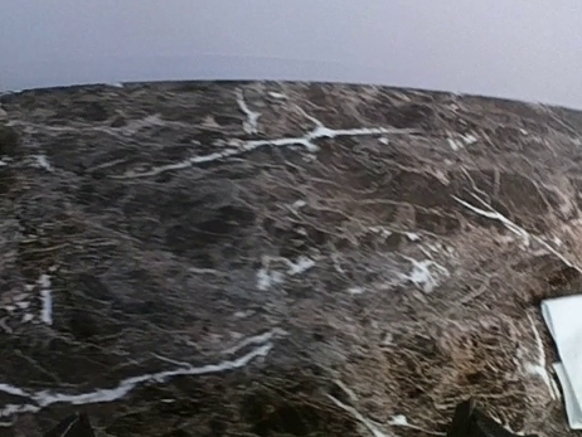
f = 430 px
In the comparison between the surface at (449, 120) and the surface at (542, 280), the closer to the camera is the surface at (542, 280).
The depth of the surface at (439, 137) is 0.420 meters.
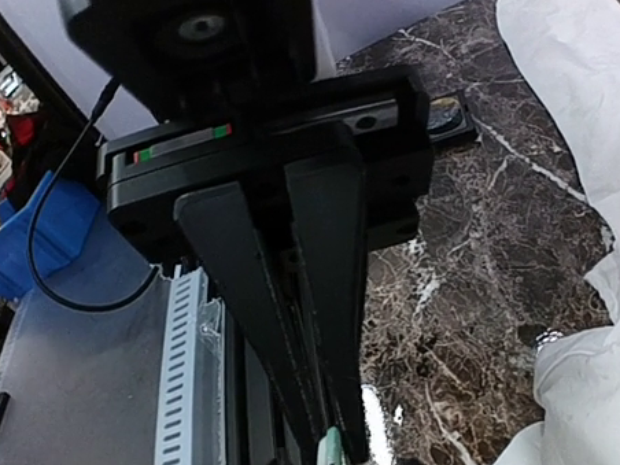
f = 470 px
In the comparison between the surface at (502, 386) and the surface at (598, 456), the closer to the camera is the surface at (598, 456).
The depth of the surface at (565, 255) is 0.262 meters.
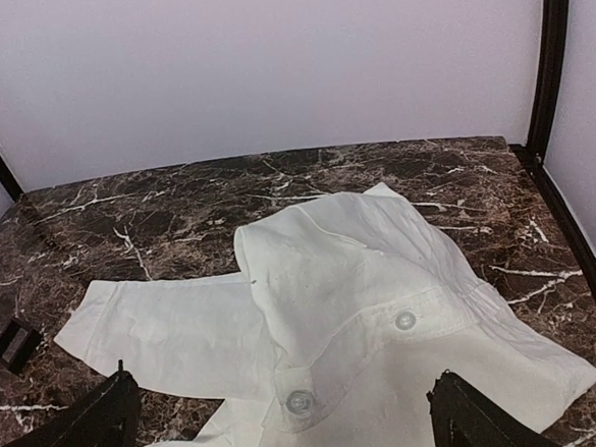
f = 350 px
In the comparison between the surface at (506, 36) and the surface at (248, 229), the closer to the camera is the surface at (248, 229).
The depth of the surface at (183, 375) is 0.307 meters.
